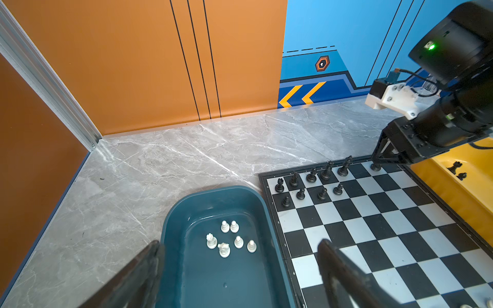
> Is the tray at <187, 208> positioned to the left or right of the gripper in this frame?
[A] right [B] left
[B] left
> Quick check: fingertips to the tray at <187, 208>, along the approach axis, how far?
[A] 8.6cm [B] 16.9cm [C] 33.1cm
[B] 16.9cm
